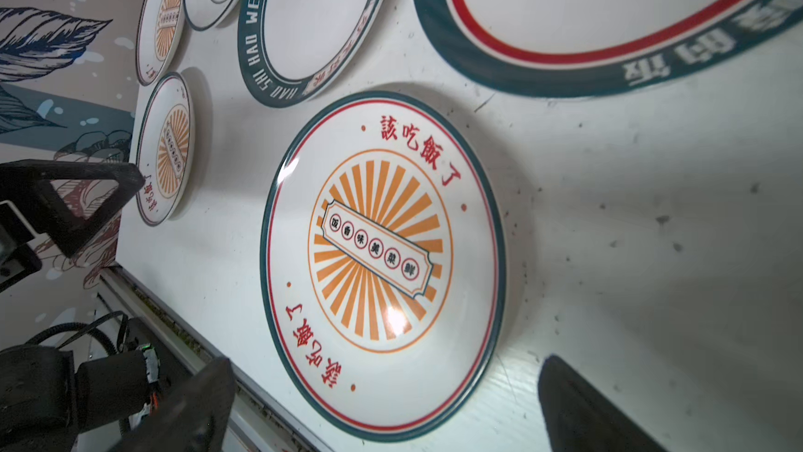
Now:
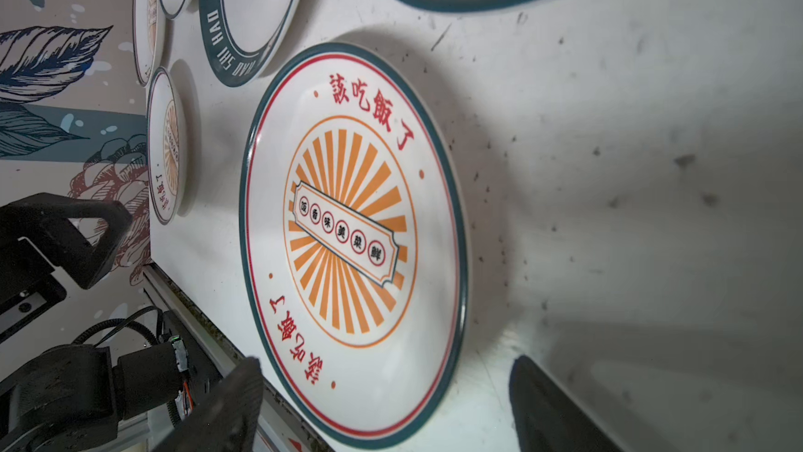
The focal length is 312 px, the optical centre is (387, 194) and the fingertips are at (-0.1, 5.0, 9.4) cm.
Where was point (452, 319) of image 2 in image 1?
[487, 328]
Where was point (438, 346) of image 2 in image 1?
[469, 351]
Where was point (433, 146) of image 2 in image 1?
[481, 187]
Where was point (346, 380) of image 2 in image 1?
[367, 382]
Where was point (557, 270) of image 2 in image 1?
[569, 290]
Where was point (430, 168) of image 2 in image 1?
[474, 203]
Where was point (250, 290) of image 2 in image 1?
[266, 297]
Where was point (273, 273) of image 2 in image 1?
[291, 282]
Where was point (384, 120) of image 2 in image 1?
[431, 159]
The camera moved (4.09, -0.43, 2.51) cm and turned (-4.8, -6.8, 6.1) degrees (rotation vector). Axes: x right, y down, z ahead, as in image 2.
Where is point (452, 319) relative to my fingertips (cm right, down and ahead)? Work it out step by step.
Match in image 1: (487, 328)
Lens distortion: small
Corrected for the turn = (487, 328) rotated by (4.8, 6.8, -6.1) degrees = (539, 290)
Shift in x = 539 - 452 = 87 px
Pixels from centre = 539 - 387 = 152 px
Depth = (focal length * move right - pixels from centre * move ahead) / shift = (312 * 4.09 - 152 * 2.51) / 87 = (1276.08 - 381.52) / 87 = 894.56 / 87 = 10.3 cm
Right of the camera ≈ 2.2 cm
Down from the camera ≈ 3.9 cm
From the fingertips = (right, down, depth) - fingertips = (2.2, 3.9, 10.3) - (-0.1, 5.0, 9.4) = (2.3, -1.1, 0.9) cm
Between the fingers? maybe
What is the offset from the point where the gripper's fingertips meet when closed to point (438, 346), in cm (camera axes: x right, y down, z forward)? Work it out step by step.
Match in image 1: (469, 351)
Lens distortion: small
Corrected for the turn = (469, 351) rotated by (4.8, 6.8, -6.1) degrees = (521, 314)
Shift in x = 521 - 438 = 83 px
Pixels from centre = 521 - 387 = 134 px
Depth = (focal length * move right - pixels from centre * move ahead) / shift = (312 * 4.09 - 134 * 2.51) / 83 = (1276.08 - 336.34) / 83 = 939.74 / 83 = 11.3 cm
Right of the camera ≈ 1.9 cm
Down from the camera ≈ 5.2 cm
From the fingertips = (right, down, depth) - fingertips = (1.9, 5.2, 11.3) - (-0.1, 5.0, 9.4) = (2.0, 0.2, 1.9) cm
Between the fingers? no
